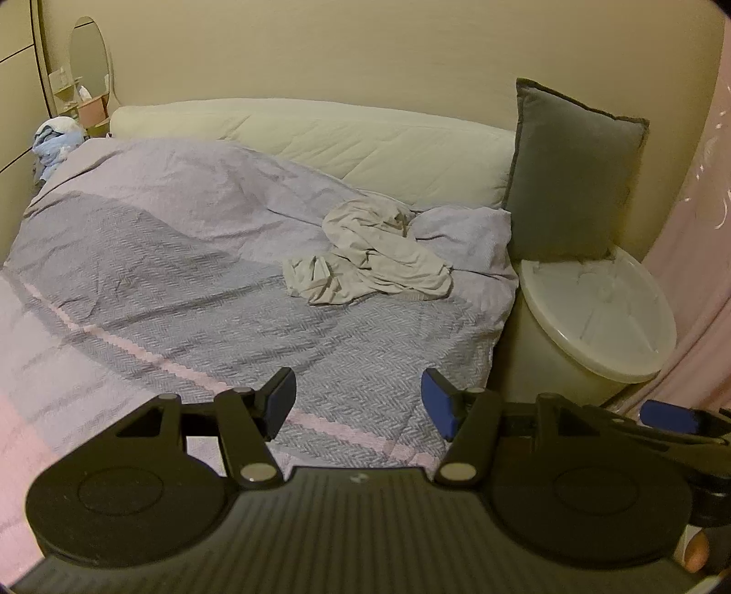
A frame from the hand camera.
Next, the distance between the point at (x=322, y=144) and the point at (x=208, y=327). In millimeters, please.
508 mm

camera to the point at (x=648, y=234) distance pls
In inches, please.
30.5 in

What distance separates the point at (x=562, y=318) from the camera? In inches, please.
26.1 in

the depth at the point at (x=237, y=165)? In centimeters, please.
75.9 cm

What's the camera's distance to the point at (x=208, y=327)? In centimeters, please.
59.9 cm

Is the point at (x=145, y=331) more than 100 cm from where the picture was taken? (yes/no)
No

